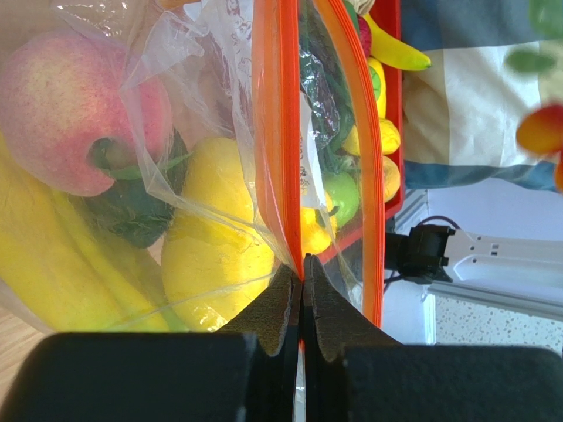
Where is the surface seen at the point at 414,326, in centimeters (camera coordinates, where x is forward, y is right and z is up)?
(88.6, 31.9, -27.5)

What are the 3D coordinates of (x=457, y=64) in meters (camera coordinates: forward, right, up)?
(0.560, 0.267, 0.222)

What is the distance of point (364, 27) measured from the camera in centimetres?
46.3

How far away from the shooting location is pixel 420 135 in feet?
2.09

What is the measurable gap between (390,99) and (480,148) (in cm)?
19.5

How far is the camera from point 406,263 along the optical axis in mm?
567

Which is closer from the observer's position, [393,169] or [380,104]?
[393,169]

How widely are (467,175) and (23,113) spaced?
635mm

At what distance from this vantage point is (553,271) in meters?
0.43

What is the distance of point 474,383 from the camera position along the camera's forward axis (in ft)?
0.10

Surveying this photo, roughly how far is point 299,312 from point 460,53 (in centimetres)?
59.0

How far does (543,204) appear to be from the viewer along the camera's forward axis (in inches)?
28.08

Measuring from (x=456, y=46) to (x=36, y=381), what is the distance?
25.41 inches

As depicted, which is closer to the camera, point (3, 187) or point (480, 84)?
point (3, 187)

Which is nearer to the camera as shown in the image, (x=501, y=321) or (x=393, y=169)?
(x=393, y=169)

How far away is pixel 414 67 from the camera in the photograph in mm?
475

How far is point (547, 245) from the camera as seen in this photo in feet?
1.48
